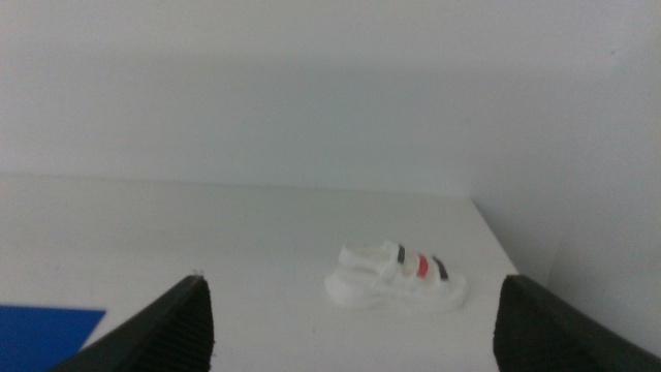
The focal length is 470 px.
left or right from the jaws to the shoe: right
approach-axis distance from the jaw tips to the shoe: 252 millimetres
